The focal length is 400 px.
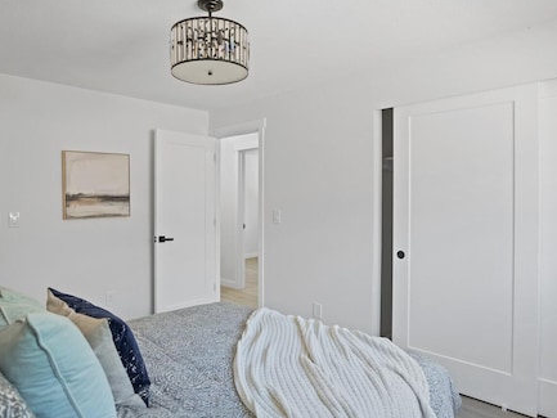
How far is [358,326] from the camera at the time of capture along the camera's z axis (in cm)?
332

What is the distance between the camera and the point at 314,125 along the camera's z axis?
11.9ft

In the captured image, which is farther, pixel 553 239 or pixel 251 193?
pixel 251 193

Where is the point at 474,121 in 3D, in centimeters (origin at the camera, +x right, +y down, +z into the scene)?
(131, -59, 276)

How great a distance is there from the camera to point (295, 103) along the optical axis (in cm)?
377

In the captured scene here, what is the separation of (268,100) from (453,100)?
178 centimetres

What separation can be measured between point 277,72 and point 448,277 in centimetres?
206

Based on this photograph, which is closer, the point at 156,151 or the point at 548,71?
the point at 548,71

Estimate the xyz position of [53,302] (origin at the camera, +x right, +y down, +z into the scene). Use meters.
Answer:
(-0.93, 0.39, 1.59)

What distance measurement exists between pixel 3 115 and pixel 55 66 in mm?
664

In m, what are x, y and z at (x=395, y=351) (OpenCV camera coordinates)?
(0.53, 0.65, 1.85)

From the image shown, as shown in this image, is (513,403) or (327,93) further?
(327,93)

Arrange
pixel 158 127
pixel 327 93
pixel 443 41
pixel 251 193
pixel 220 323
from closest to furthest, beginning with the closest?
pixel 220 323
pixel 443 41
pixel 327 93
pixel 158 127
pixel 251 193

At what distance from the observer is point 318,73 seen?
11.1 ft

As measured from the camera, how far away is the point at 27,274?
11.0 ft

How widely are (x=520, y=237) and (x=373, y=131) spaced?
4.17 ft

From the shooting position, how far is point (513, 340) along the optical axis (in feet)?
8.56

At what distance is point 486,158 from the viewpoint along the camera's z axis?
2711mm

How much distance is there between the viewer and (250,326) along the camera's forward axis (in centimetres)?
215

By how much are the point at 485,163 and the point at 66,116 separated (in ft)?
11.4

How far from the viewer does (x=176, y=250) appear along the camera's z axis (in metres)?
4.29

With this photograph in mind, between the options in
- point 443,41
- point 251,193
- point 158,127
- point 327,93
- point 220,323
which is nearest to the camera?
point 220,323

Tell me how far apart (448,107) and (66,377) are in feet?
9.21
